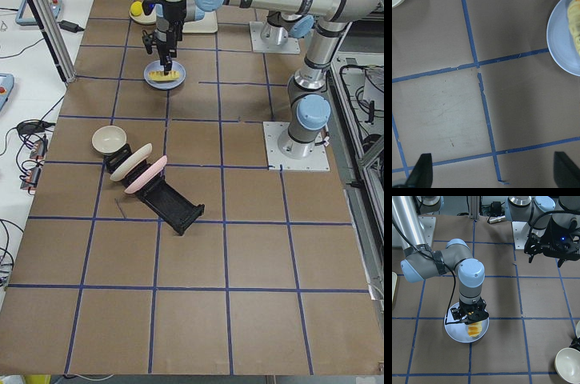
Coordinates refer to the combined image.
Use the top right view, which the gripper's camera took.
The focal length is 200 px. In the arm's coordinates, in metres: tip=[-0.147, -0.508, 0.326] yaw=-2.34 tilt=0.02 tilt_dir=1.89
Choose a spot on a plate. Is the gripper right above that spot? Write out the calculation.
Plate: at (560, 46)
Spot straight below the gripper: (483, 90)
Error right in the image ≈ 0.182 m
Error up in the image ≈ 0.105 m
Image right, in the arm's axes = (cos(yaw), sin(yaw)) = (cos(-2.34), sin(-2.34)) = (-0.696, -0.718)
Image up, in the arm's axes = (-sin(yaw), cos(yaw)) = (0.718, -0.696)
Move = error right · image right + error up · image up = 0.182 · (-0.696, -0.718) + 0.105 · (0.718, -0.696) = (-0.051, -0.204) m
New position = tip + move = (-0.147, -0.508) + (-0.051, -0.204) = (-0.198, -0.712) m
Length of the move = √((-0.051)² + (-0.204)²) = 0.210 m
Lined up (within 0.02 m)? 0.210 ≥ 0.02, so no
